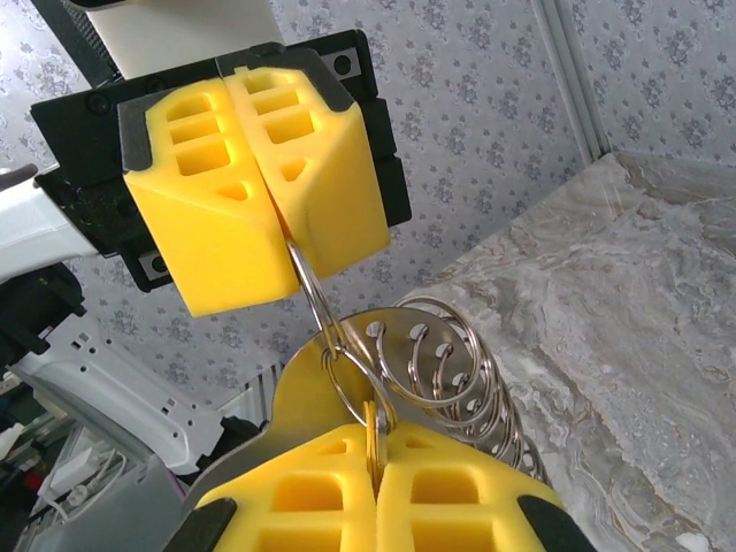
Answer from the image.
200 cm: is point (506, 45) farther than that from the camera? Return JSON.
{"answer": false}
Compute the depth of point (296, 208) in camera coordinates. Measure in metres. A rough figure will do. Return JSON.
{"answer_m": 0.08}
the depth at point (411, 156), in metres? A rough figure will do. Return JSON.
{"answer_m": 0.77}
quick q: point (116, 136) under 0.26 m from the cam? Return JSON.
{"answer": true}
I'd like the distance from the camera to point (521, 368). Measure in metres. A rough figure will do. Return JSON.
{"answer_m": 0.54}
